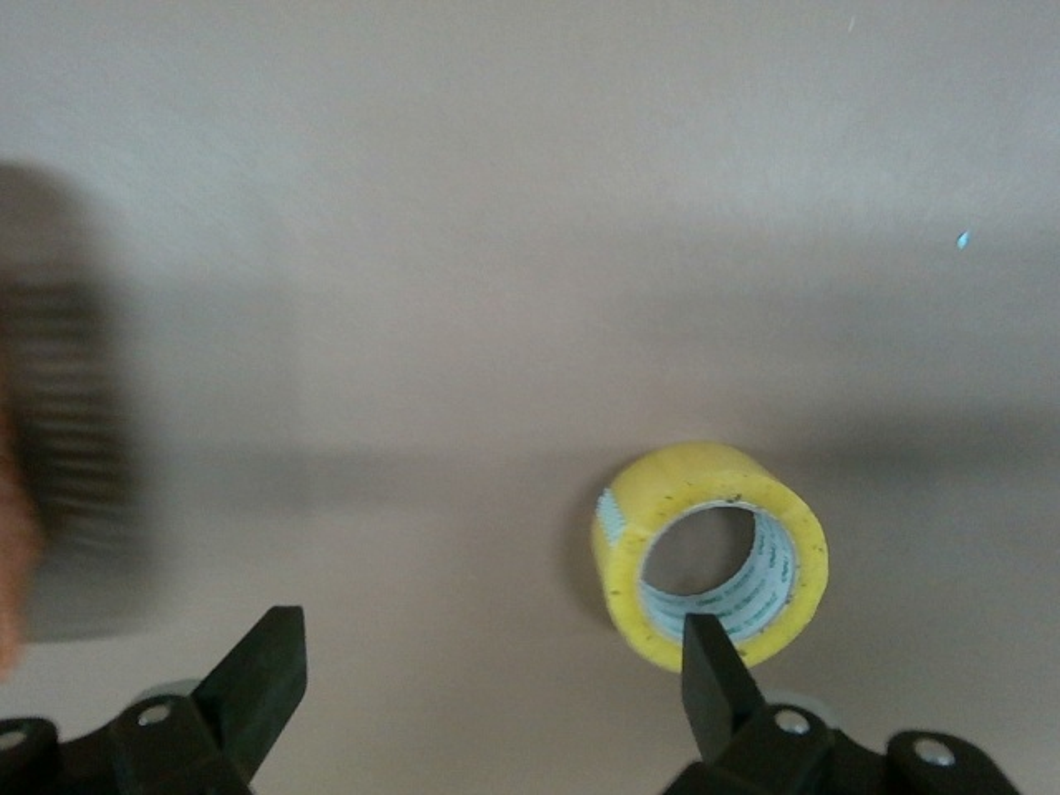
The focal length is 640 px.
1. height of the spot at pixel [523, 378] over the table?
around 0.0 centimeters
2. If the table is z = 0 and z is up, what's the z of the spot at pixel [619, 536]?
around 4.4 centimeters
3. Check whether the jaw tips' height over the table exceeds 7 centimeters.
yes
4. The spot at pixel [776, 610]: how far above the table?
around 3.7 centimeters
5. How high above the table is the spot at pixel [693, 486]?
around 4.5 centimeters
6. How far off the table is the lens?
around 32.0 centimeters
